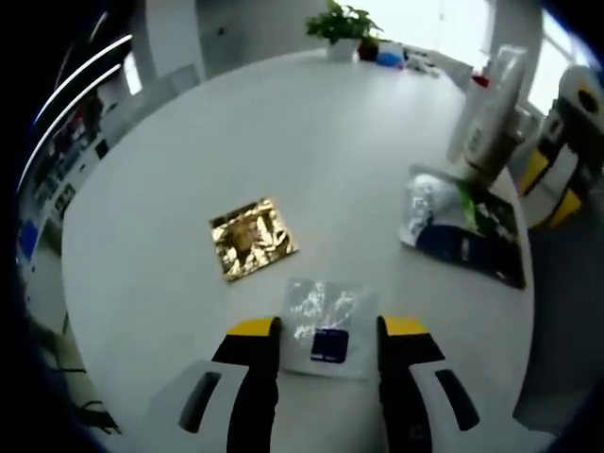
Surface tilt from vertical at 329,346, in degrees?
86 deg
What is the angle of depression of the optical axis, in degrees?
55 deg
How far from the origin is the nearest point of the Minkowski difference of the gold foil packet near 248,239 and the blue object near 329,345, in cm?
5.9 centimeters
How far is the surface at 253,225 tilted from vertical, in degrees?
90 deg
